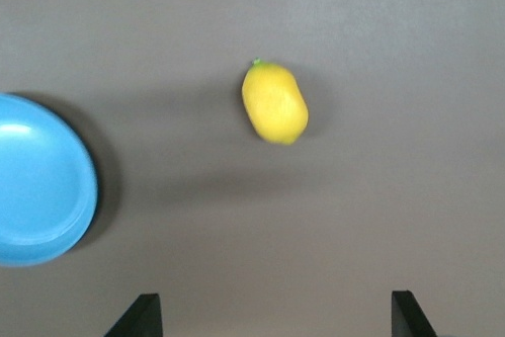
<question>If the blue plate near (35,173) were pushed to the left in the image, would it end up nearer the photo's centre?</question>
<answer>no</answer>
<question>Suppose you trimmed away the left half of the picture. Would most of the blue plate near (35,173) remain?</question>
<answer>no</answer>
